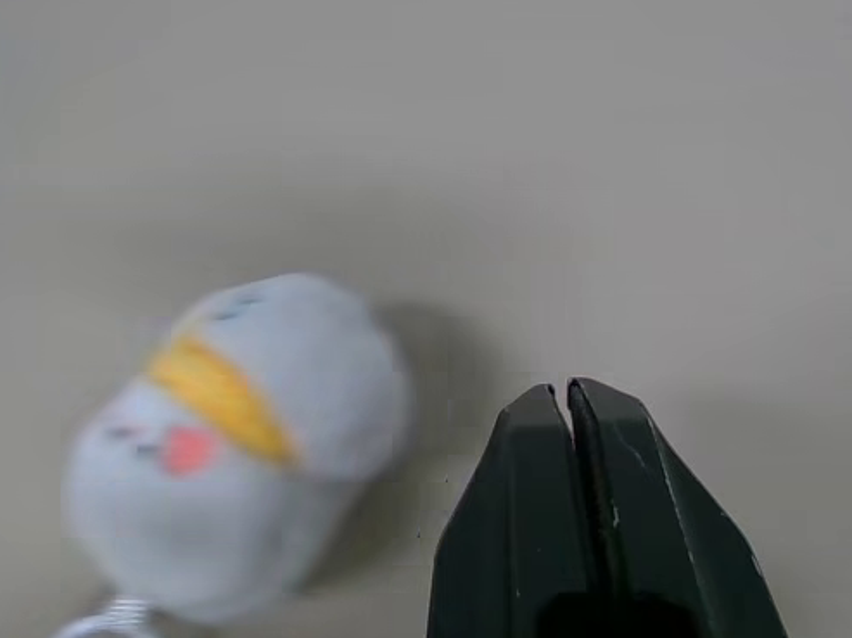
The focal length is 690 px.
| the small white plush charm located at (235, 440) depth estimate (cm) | 12.4 |
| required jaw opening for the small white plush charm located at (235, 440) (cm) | 4.9 |
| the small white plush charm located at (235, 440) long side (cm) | 7.1 |
